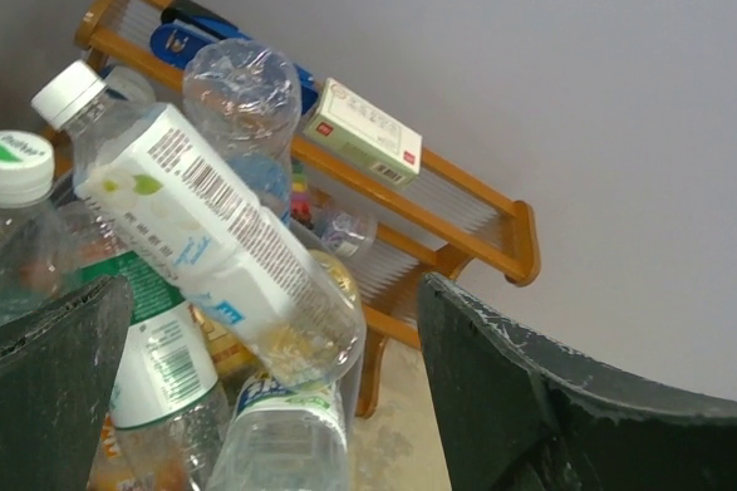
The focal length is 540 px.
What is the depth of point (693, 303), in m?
0.68
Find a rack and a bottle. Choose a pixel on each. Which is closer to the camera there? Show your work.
Rack: pixel (426, 215), depth ≈ 53.3 cm
Bottle: pixel (178, 207), depth ≈ 24.3 cm
Depths: 24.3 < 53.3
Answer: bottle
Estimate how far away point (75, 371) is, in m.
0.11
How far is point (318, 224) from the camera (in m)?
0.61
